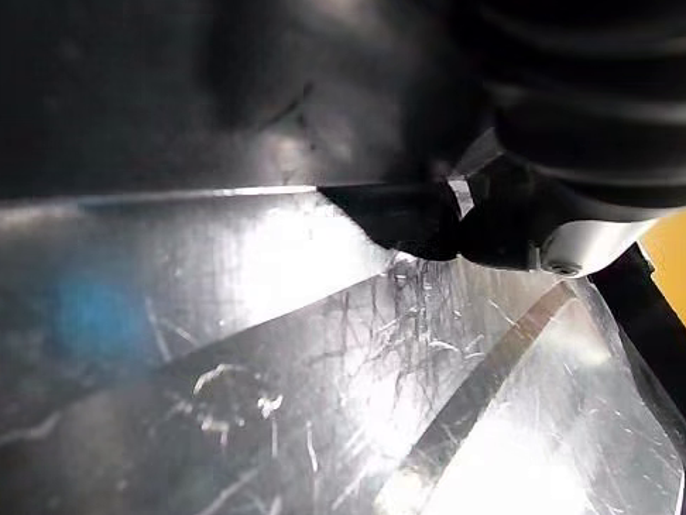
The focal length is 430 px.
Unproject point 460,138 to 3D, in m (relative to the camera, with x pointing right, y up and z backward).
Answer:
(0.026, 0.026, -0.097)

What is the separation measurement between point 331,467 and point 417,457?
0.96 inches

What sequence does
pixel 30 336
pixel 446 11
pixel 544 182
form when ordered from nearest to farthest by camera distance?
pixel 30 336 < pixel 446 11 < pixel 544 182

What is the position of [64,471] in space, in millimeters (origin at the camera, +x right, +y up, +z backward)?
(-31, -24, -45)

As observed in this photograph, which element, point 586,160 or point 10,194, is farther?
point 586,160

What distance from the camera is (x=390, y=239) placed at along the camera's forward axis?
99 millimetres

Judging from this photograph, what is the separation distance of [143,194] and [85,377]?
0.026 metres

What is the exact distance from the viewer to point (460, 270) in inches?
4.62

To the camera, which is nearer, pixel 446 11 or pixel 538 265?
pixel 446 11

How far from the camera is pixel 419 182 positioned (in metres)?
0.108

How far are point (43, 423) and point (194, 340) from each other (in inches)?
0.78

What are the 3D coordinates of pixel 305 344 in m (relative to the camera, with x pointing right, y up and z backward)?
(-0.006, -0.016, -0.075)

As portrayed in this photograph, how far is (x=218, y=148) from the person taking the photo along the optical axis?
0.064 metres

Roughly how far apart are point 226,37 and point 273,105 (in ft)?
0.035

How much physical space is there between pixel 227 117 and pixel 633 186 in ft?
0.232

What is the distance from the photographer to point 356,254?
89 mm

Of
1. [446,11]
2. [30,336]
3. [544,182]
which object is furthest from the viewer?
[544,182]

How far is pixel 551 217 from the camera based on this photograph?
0.098 metres

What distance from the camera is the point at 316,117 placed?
0.235 feet

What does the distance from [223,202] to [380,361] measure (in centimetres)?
4.4

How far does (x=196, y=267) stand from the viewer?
6.3cm

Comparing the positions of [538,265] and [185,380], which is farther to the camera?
[538,265]

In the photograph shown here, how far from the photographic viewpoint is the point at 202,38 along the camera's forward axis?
6.1 cm
